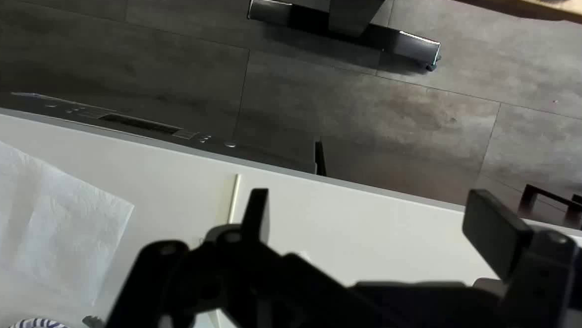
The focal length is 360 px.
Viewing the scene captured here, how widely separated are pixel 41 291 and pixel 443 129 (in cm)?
125.5

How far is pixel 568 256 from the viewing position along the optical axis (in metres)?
0.10

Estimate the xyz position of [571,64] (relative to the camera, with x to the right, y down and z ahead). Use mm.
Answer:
(980, -348, 1261)

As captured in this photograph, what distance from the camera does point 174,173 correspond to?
20.09 inches

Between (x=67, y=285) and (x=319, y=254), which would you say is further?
(x=67, y=285)

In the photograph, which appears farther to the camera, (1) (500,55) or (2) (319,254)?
(1) (500,55)

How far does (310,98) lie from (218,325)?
94.7 cm

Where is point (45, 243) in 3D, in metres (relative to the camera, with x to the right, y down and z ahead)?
(-0.363, 0.118, 0.543)

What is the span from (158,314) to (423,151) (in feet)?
4.50

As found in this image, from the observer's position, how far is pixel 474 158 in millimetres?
1337

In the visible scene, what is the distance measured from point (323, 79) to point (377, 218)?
90.9cm

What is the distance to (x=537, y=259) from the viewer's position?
0.315 feet

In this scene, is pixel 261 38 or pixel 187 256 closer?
pixel 187 256

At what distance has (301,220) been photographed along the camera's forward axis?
50.8cm

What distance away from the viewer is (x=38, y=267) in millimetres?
551

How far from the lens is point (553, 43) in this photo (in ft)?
4.11

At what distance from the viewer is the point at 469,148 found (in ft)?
4.37
